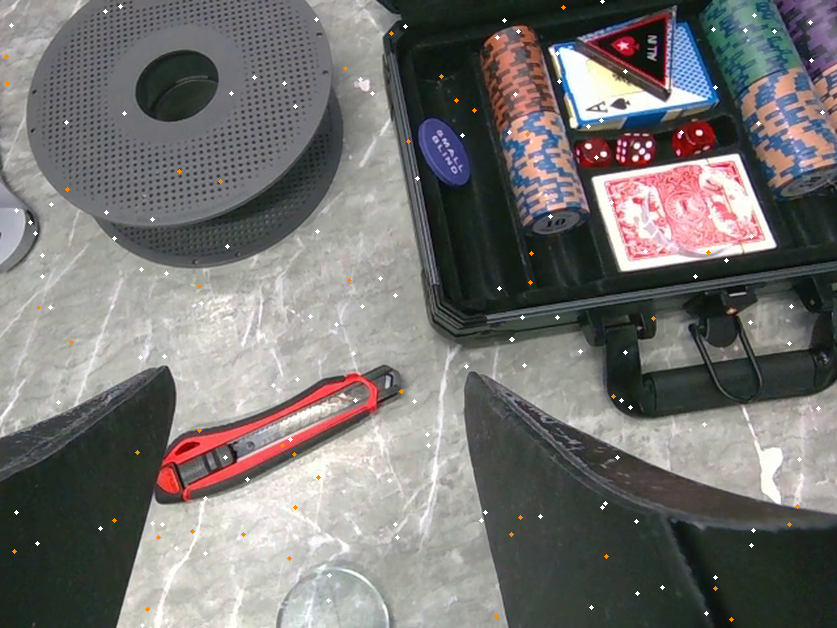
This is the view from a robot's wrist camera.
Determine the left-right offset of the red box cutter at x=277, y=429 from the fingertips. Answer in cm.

left: 3.2 cm

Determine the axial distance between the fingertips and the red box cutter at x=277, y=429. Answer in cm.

8.0 cm

